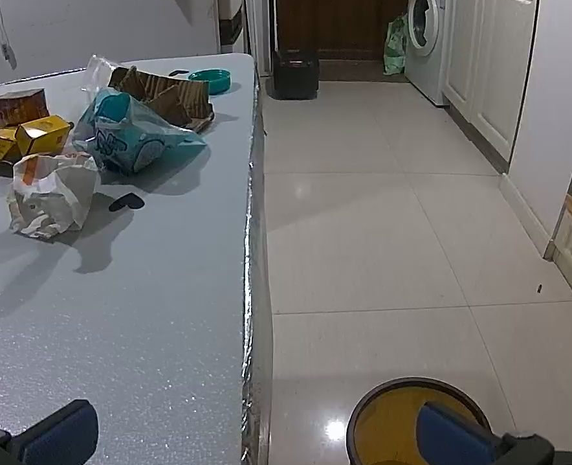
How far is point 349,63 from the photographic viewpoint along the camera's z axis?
126.40 inches

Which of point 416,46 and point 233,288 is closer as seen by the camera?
point 233,288

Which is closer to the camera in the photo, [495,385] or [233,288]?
[233,288]

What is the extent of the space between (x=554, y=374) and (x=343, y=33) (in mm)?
2678

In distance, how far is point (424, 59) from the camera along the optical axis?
268.6 centimetres

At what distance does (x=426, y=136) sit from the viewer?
7.490ft

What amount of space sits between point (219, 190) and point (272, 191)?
58.17 inches

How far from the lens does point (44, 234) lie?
30.6cm

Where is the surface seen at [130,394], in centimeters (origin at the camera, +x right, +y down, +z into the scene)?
(-7.1, 7.3, 20.3)

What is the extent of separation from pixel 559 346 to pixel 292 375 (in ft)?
2.508

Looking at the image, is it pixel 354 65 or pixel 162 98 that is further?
pixel 354 65

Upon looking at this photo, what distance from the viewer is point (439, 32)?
7.856ft

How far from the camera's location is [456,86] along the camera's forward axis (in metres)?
2.337

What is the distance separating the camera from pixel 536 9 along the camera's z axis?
144.8 cm

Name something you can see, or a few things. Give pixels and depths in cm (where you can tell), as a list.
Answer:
- yellow bin (387, 454): 90.3 cm
- small teal dish (212, 79)
- teal packet (135, 139): 34.8 cm
- crumpled white paper bag (51, 202): 27.9 cm
- grey table (77, 337): 23.3 cm

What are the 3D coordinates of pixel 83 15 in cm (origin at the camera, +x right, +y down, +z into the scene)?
(-50.9, -58.1, 109.0)

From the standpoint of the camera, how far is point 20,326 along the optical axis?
24.0cm

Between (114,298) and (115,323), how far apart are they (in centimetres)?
2.1
